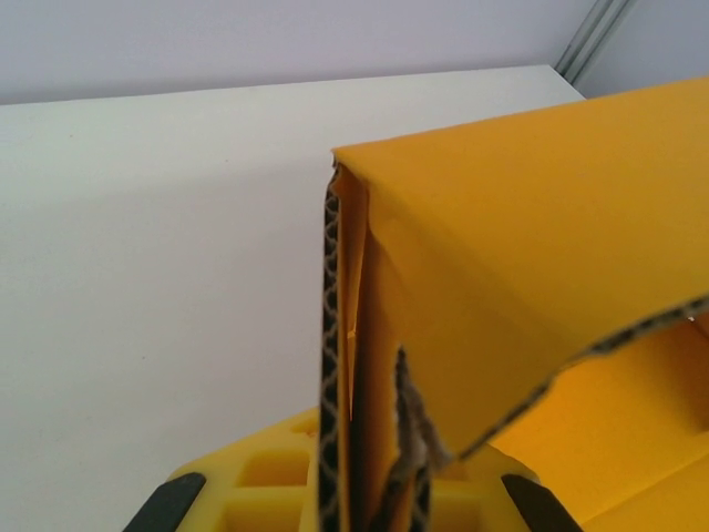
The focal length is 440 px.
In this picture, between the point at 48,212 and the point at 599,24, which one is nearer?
the point at 48,212

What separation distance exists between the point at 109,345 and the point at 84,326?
22 mm

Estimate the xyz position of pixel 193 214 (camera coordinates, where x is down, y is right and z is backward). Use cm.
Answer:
(-4.2, -12.9, -35.5)

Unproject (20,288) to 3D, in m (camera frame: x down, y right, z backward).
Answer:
(0.015, -0.221, -0.288)

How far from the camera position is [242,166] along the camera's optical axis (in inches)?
15.65

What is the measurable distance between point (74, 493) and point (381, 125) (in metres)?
0.41

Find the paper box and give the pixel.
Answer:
[532,255]

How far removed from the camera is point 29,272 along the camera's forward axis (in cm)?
29.6

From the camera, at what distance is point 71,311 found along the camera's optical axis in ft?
0.94

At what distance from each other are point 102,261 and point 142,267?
0.092 ft

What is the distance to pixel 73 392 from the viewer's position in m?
0.26

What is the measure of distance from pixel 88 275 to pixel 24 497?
13.9 centimetres

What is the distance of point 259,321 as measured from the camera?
1.021ft

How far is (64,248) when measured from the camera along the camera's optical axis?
0.31 meters

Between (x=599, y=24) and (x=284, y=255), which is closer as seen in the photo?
(x=284, y=255)

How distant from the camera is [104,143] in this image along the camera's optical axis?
0.38m

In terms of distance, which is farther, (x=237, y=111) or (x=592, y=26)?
(x=592, y=26)

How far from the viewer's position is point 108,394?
0.859ft
